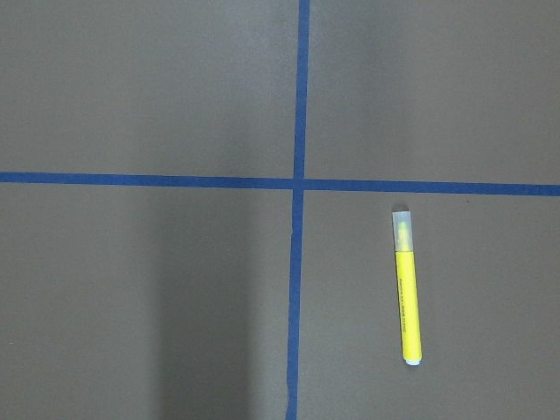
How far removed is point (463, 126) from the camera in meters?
0.372

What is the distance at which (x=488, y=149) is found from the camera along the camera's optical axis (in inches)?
14.58

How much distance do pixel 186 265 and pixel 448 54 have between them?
31.0cm

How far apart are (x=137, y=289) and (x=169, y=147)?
136 millimetres

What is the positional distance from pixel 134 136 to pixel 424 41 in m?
0.285

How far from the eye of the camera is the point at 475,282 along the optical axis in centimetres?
36.7

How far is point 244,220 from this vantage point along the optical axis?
378mm

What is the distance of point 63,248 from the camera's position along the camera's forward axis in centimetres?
38.4

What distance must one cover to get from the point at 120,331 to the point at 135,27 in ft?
0.943

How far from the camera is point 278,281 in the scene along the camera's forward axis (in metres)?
0.374

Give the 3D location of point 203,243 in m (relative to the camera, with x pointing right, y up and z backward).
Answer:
(-0.071, -0.031, -0.378)

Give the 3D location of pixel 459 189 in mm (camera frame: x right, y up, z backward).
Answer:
(162, 18, -370)

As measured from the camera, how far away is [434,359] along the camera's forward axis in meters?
0.366

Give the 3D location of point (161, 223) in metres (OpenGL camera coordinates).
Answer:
(-0.111, -0.012, -0.381)

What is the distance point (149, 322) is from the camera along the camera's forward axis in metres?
0.378

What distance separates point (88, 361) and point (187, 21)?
33.3 cm

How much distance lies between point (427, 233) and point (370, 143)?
9.7 centimetres

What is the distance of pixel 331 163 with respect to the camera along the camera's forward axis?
0.376 metres
